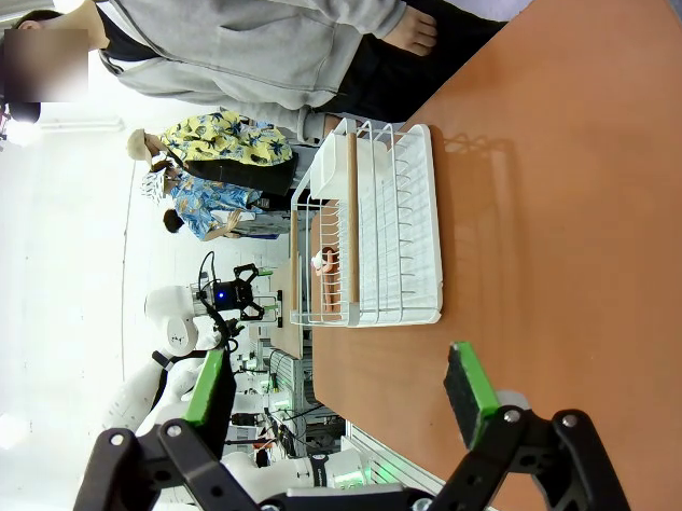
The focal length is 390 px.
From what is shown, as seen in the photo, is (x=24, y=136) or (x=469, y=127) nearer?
(x=469, y=127)

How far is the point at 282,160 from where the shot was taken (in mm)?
2008

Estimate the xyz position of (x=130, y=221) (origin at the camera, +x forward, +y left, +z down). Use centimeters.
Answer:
(412.3, 246.8, -40.8)

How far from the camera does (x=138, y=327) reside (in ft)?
13.201

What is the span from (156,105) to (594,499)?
4.982 m

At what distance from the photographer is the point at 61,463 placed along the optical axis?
3.439 m

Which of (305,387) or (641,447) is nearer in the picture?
(641,447)

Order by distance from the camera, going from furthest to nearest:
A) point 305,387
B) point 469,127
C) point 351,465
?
point 305,387, point 351,465, point 469,127

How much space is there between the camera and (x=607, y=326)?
289 mm

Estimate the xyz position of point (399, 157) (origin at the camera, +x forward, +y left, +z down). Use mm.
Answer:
(708, -108, -182)

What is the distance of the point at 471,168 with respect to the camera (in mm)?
501

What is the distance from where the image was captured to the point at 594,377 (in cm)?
29.5

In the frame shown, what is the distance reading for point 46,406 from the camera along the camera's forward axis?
3.489m

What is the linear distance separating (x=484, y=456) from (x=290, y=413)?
214.0cm

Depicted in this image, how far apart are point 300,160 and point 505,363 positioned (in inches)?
72.47

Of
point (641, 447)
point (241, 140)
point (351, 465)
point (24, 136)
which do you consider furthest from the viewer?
point (24, 136)

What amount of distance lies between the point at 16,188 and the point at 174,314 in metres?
4.667

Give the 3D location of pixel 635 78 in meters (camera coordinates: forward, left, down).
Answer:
(0.251, -0.263, -0.161)

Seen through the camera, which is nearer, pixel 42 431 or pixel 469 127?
pixel 469 127

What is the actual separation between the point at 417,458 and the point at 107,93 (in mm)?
4800

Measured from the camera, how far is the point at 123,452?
0.092 m

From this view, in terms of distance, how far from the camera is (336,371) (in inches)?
39.56

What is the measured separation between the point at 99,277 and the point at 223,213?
2622 mm
